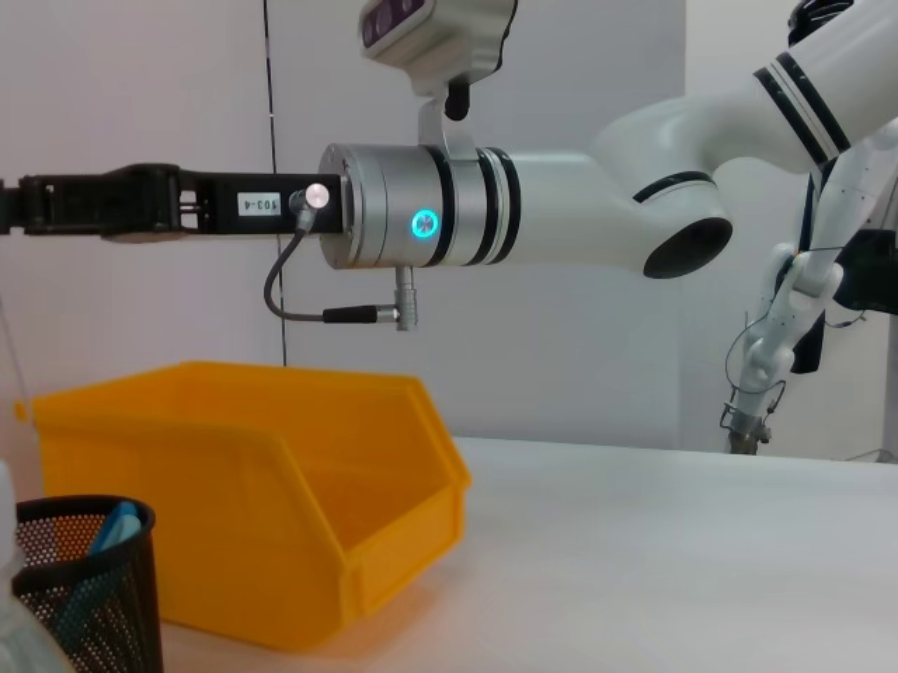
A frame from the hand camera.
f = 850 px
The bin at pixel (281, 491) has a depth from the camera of 41.8cm.
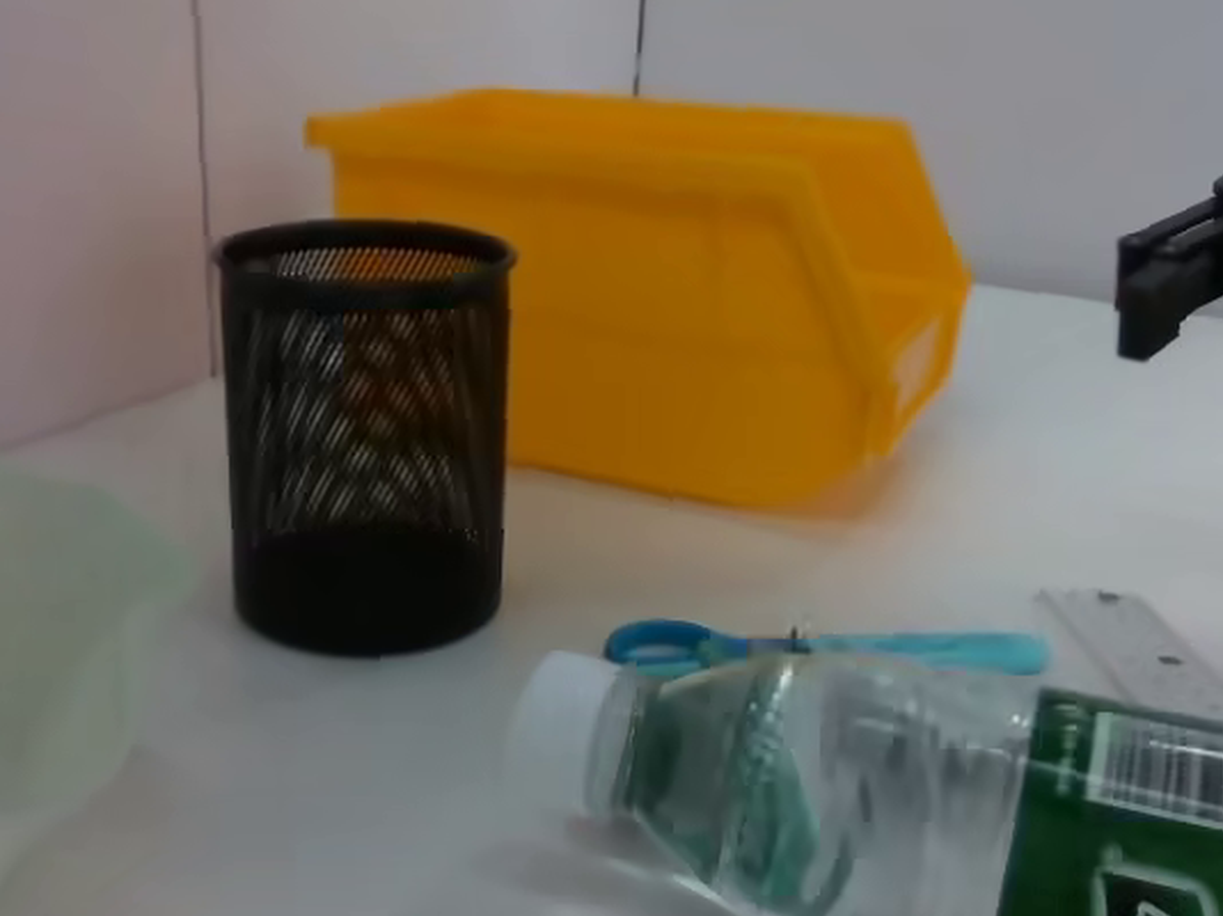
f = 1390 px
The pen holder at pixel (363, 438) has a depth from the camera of 36.1cm.
